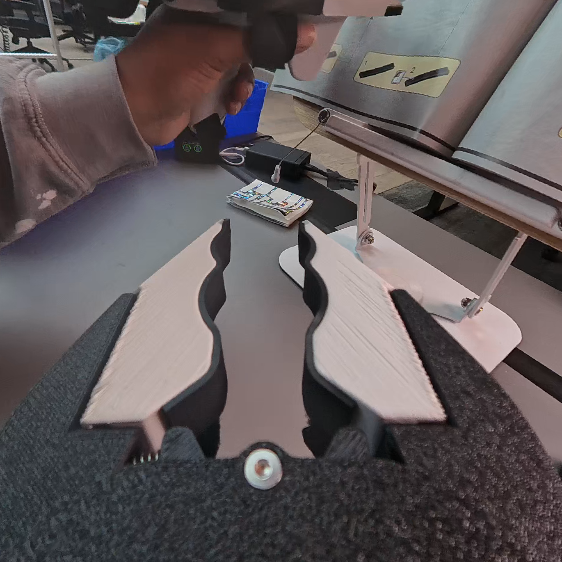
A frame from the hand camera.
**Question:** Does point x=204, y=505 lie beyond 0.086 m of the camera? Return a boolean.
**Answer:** false

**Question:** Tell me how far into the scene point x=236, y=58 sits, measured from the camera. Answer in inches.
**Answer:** Point x=236, y=58 sits about 8.2 in away.

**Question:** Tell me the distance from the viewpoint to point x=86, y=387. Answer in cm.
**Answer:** 6.8 cm.

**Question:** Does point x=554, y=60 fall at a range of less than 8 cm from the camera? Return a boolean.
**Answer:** false

